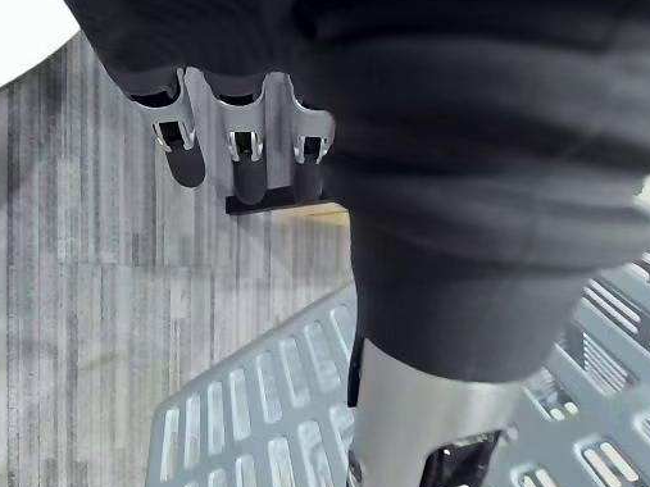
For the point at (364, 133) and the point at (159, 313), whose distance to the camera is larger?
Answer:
point at (159, 313)
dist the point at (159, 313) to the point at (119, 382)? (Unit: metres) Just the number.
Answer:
0.129
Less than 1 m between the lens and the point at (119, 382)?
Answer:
yes
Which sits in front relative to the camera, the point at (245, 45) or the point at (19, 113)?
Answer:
point at (245, 45)
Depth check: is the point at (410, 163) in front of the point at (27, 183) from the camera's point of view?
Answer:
yes
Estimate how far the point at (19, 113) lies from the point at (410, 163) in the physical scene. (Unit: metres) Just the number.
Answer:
0.725
